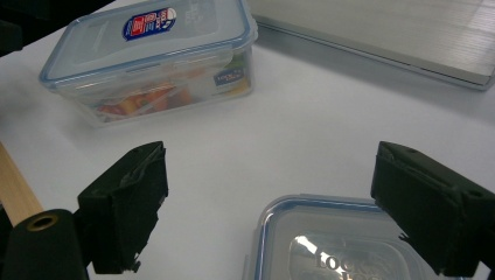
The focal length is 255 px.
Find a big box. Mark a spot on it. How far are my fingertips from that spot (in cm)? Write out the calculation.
Where the fingertips would meet: pixel (267, 154), depth ≈ 11.2 cm
Big box: pixel (152, 53), depth ≈ 22.0 cm
Forward = object depth - fingertip depth = 22.0 - 11.2 = 10.8 cm
Right of the fingertips ≈ -9.1 cm
Down from the fingertips ≈ -8.2 cm
Distance = sqrt(forward^2 + right^2 + down^2) = sqrt(10.8^2 + (-9.1)^2 + (-8.2)^2) = 16.3 cm
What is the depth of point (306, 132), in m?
0.229
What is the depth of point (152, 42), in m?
0.230
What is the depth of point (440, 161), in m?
0.194
